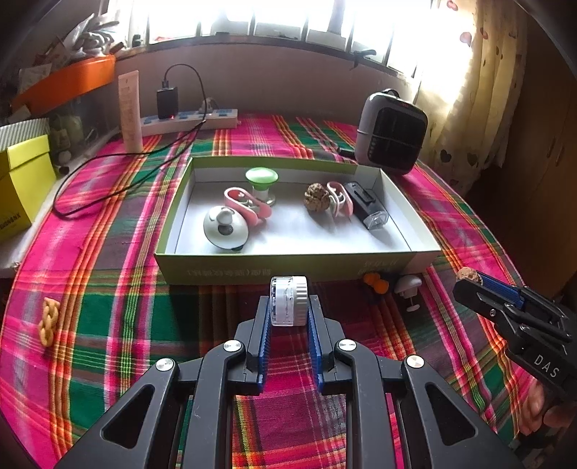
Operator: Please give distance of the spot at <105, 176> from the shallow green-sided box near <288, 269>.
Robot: About 12.3 inches.
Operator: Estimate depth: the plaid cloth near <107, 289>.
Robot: About 5.4 inches.
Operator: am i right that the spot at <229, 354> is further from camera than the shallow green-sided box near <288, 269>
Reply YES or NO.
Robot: NO.
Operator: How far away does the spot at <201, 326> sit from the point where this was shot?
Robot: About 5.4 inches.
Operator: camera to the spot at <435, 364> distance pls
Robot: About 5.2 inches.
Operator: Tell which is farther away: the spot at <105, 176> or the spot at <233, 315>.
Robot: The spot at <105, 176>.
